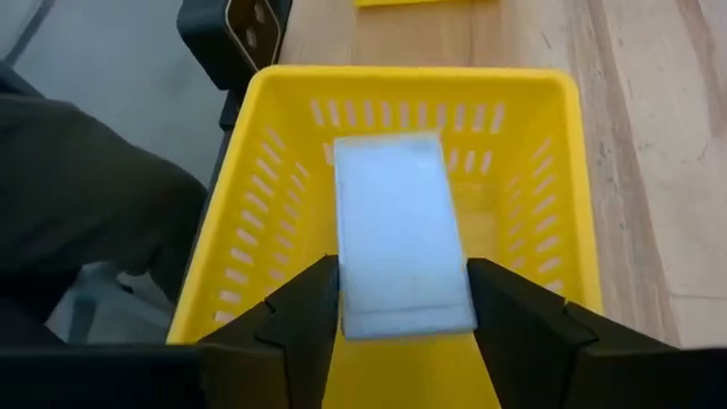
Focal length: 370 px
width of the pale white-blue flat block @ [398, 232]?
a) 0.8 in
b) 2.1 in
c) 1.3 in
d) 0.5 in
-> c
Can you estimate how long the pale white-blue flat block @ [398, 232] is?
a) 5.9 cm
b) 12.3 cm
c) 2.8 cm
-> a
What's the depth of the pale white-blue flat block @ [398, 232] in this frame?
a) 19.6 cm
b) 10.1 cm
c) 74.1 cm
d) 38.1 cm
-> b
